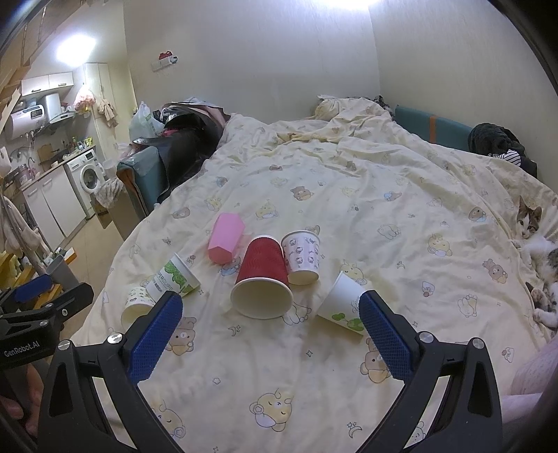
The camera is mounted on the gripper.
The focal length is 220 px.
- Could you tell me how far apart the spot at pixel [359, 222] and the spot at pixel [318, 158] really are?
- 48.4 centimetres
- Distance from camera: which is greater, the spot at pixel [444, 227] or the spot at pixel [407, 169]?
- The spot at pixel [407, 169]
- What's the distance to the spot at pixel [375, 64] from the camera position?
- 122.0 centimetres
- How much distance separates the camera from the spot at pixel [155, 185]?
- 63.1 centimetres
